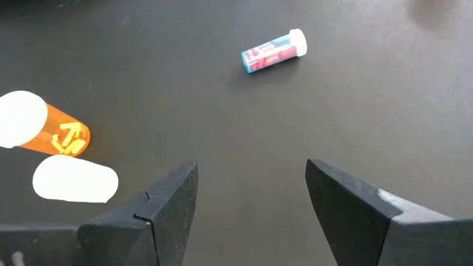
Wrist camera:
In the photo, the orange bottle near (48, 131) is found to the left of the gripper.
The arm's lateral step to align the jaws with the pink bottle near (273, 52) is 3 cm to the right.
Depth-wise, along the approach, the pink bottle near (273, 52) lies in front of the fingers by 16 cm.
